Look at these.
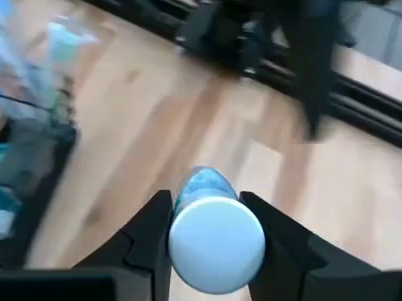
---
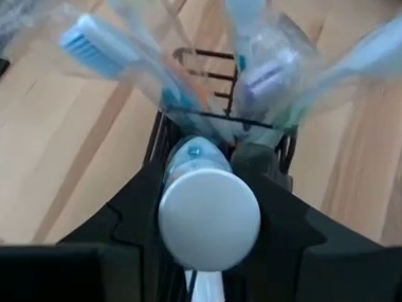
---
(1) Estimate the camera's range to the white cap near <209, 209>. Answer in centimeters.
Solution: About 7.4 centimetres
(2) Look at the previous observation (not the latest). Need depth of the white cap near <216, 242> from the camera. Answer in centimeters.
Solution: About 7.6 centimetres
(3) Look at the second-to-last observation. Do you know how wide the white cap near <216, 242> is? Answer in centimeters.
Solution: About 2.2 centimetres
